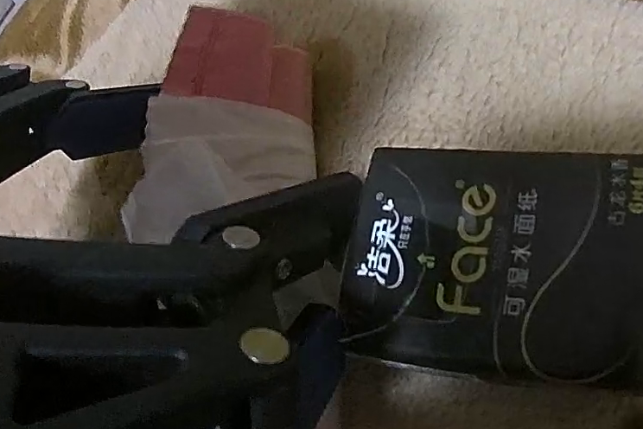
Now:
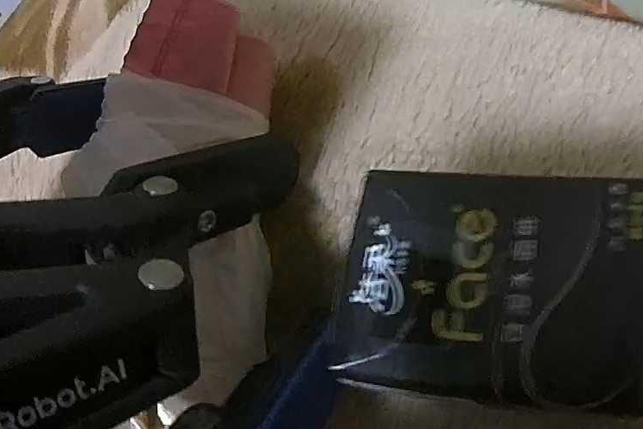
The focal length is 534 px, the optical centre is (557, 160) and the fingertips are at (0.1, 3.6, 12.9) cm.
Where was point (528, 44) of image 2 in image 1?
[540, 23]
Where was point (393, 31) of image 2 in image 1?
[407, 11]
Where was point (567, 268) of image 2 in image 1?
[567, 242]
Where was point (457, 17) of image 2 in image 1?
out of view
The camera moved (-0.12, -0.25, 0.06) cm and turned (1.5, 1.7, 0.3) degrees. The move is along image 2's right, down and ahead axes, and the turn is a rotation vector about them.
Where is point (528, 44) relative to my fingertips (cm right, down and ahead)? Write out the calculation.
Match in image 1: (540, 23)
Lens distortion: small
With the camera's turn undone = (540, 23) rotated by (-1.5, -1.7, -0.3) degrees = (524, 38)
Disparity in y = 38 − 44 = -6 px, too small to triangulate
Estimated depth ≈ 14.1 cm
Right of the camera = (x − centre x) × depth ÷ focal length = (528 − 557) × 14.1 ÷ 534 = -0.8 cm
Down from the camera = (y − centre y) × depth ÷ focal length = (44 − 160) × 14.1 ÷ 534 = -3.1 cm
Offset = (right, down, depth) − fingertips = (-0.8, -3.1, 14.1) − (0.1, 3.6, 12.9) = (-0.9, -6.7, 1.2) cm
Between the fingers? no
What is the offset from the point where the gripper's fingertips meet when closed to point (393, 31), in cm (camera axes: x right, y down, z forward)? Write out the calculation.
Match in image 1: (407, 11)
Lens distortion: small
With the camera's turn undone = (407, 11) rotated by (-1.5, -1.7, -0.3) degrees = (390, 26)
Disparity in y = 26 − 31 = -5 px, too small to triangulate
Estimated depth ≈ 14.6 cm
Right of the camera ≈ -4.7 cm
Down from the camera ≈ -3.7 cm
Offset = (right, down, depth) − fingertips = (-4.7, -3.7, 14.6) − (0.1, 3.6, 12.9) = (-4.8, -7.3, 1.7) cm
Between the fingers? no
